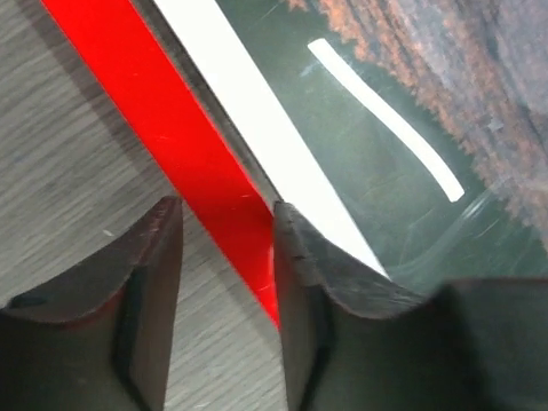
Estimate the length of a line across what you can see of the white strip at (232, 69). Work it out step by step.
True size ≈ 1.6 cm
Edges: (209, 85), (251, 58)
Size in pixels = √((251 - 209)² + (85 - 58)²) = 50 px
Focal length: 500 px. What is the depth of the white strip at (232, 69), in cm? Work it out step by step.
Distance = focal length × true size / size in pixels = 500 × 1.6 / 50 = 16.0 cm
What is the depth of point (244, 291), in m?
0.177
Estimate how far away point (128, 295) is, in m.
0.081
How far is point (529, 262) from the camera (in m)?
0.196
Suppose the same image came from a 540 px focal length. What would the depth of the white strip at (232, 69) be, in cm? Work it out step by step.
Distance = focal length × true size / size in pixels = 540 × 1.6 / 50 = 17.3 cm
